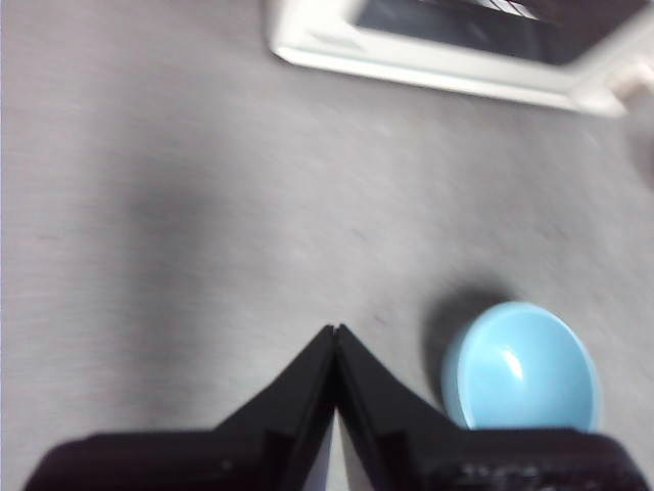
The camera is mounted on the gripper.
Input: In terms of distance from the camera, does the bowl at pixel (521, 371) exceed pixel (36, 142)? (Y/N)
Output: Y
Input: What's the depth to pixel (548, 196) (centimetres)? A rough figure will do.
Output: 46 centimetres.
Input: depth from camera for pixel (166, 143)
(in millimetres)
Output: It's about 340 millimetres away.
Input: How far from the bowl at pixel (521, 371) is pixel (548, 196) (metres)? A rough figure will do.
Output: Roughly 0.18 metres in a straight line.
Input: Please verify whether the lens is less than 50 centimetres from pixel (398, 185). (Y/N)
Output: Y
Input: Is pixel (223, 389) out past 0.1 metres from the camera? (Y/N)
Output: Y
